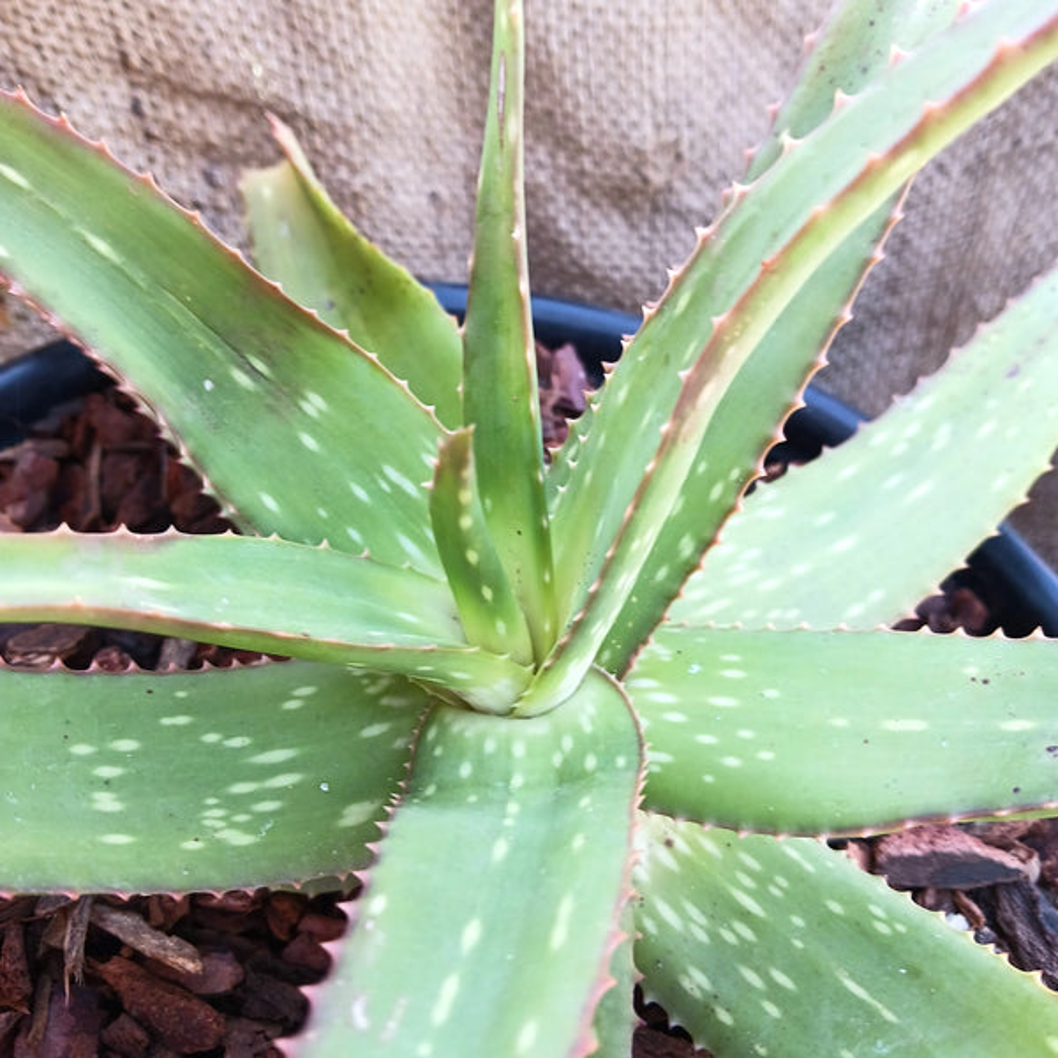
Q1. I need the width of the green leaf located at (494, 889). [centimeters] Round it. Just the number.
A1. 6

Q2. Do you know how wide the wood chip located at (944, 859) is? [centimeters] Round it. Just the number.
A2. 2

Q3. The green leaf located at (494, 889) — depth? [centimeters] Round it. Just the number.
A3. 36

